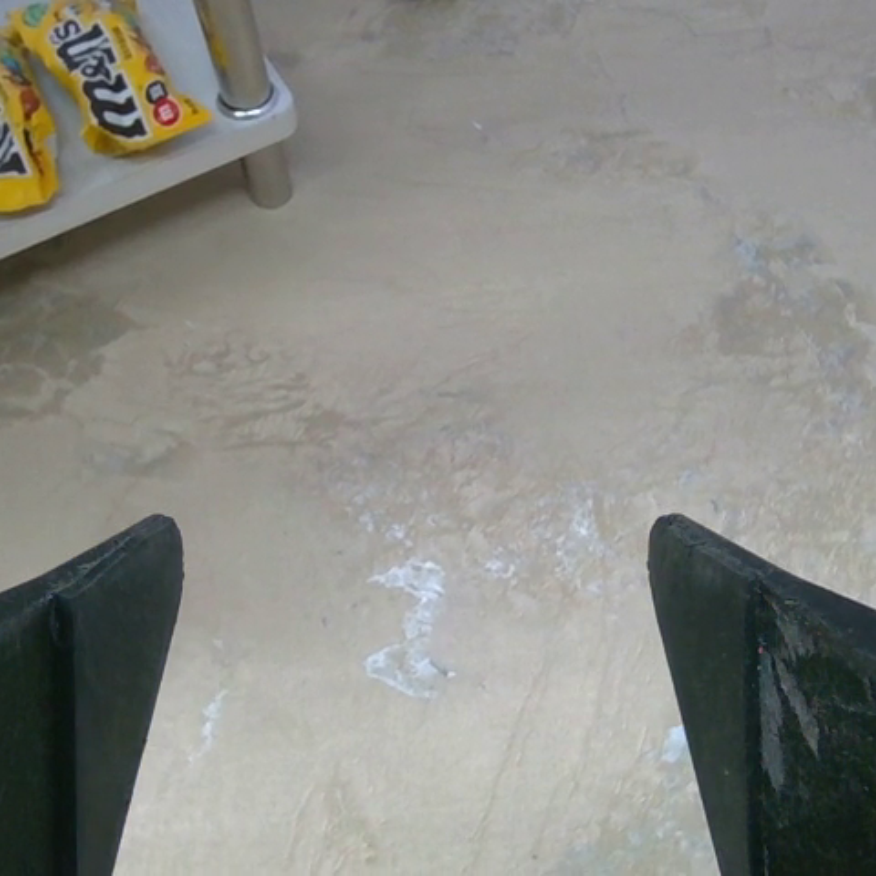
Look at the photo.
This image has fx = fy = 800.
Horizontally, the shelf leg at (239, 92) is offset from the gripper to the left.
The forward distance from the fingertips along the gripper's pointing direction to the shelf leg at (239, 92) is 28.8 centimeters.
